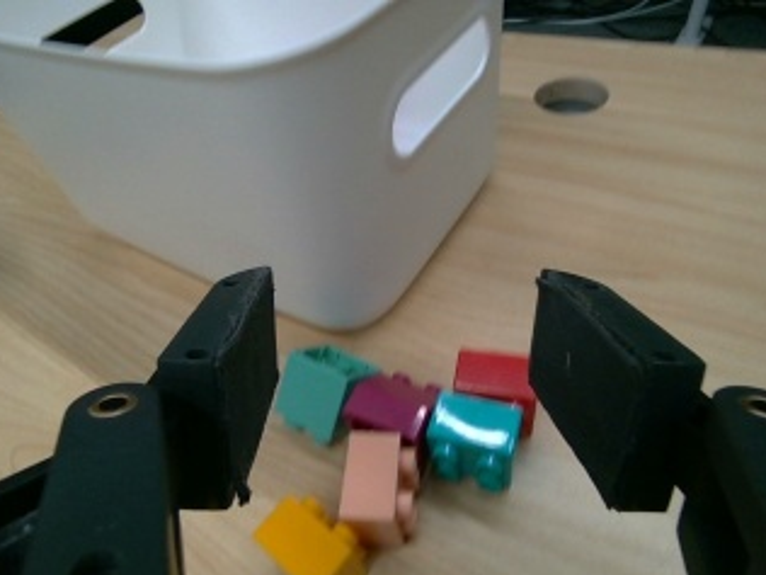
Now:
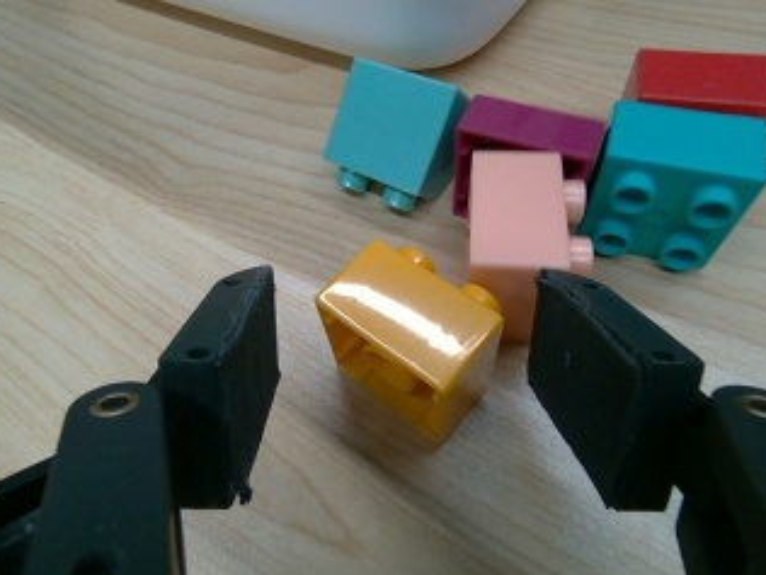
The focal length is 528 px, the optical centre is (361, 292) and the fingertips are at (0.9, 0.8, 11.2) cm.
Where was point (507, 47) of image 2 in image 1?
[409, 304]
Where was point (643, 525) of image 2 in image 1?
out of view
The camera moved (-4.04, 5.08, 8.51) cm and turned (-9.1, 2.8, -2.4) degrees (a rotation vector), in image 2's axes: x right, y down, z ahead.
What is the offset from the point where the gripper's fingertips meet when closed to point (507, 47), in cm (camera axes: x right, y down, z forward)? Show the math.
Match in image 1: (409, 304)
Lens distortion: small
Corrected for the turn = (409, 304) rotated by (9.1, -2.8, 2.4) degrees = (385, 221)
Parallax in y = 221 − 47 = 174 px
Pixels from centre = 221 − 292 = -71 px
Depth = (focal length × move down − pixels from centre × move ahead) ÷ parallax = (528 × 5.08 − (-71) × 8.51) ÷ 174 = (2682.24 − (-604.21)) ÷ 174 = 3286.45 ÷ 174 = 18.9 cm
Right of the camera = (x − centre x) × depth ÷ focal length = (507 − 361) × 18.9 ÷ 528 = 5.2 cm
Down from the camera = (y − centre y) × depth ÷ focal length = (47 − 292) × 18.9 ÷ 528 = -8.8 cm
From the fingertips = (right, down, depth) − fingertips = (5.2, -8.8, 18.9) − (0.9, 0.8, 11.2) = (4.3, -9.6, 7.7) cm
Between the fingers? no
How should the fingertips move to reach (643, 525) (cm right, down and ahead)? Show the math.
Match in image 1: out of view, so can't triangulate
Depth by eye ≈ 10.3 cm
Right of the camera = (x − centre x) × depth ÷ focal length = (643 − 361) × 10.3 ÷ 528 = 5.5 cm
Down from the camera = (y − centre y) × depth ÷ focal length = (525 − 292) × 10.3 ÷ 528 = 4.5 cm
From the fingertips = (right, down, depth) − fingertips = (5.5, 4.5, 10.3) − (0.9, 0.8, 11.2) = (4.6, 3.7, -0.9) cm
Between the fingers? no
